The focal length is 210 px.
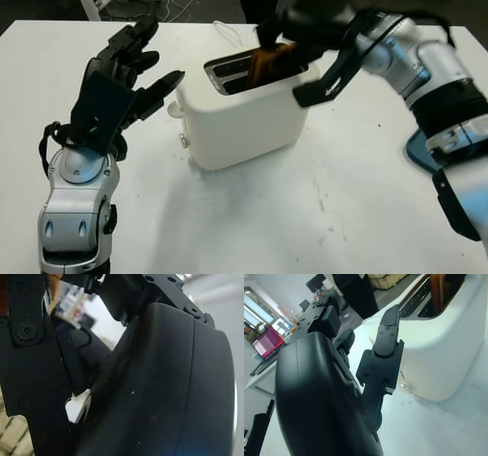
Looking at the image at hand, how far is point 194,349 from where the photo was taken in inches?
2.87

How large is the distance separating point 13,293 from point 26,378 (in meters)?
0.03

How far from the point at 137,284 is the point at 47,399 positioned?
6.6 cm

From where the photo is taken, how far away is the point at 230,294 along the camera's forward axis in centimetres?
344.4

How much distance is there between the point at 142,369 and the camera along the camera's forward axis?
2.49 inches

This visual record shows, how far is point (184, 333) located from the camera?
0.244 ft

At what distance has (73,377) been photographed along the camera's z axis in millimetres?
75

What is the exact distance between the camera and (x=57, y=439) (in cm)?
6.8

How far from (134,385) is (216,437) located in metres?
0.03

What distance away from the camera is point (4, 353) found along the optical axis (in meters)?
0.07

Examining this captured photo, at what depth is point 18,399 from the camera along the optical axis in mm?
67

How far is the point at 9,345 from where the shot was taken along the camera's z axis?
2.73 inches

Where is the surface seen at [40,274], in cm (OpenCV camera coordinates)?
(-3.2, -3.6, 7.9)

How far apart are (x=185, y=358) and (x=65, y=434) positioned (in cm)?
4.4

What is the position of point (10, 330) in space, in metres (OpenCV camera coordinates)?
(-0.040, -0.012, 0.071)

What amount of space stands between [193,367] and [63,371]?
41 millimetres

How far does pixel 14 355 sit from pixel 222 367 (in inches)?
2.69

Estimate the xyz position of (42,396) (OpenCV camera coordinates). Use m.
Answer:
(-0.027, 0.011, 0.069)
